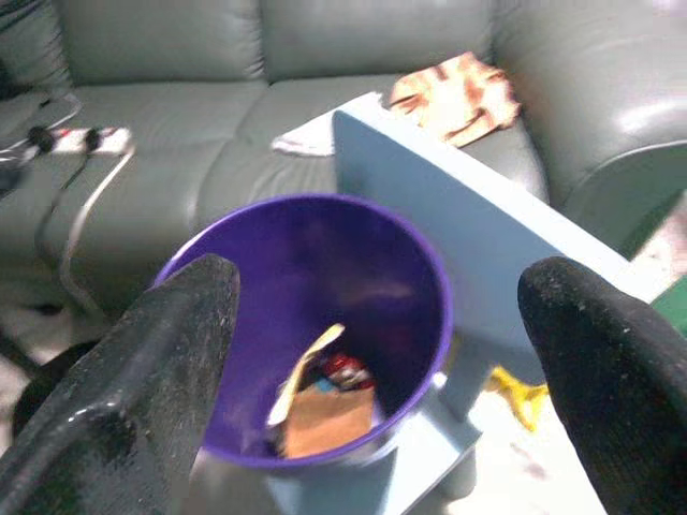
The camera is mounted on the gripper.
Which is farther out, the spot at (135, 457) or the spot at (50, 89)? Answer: spot at (50, 89)
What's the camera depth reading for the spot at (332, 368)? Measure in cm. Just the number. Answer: 62.7
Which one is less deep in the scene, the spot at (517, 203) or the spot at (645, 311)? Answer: spot at (645, 311)
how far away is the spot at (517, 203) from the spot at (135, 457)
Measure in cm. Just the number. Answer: 36.4
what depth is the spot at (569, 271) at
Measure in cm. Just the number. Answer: 8.6
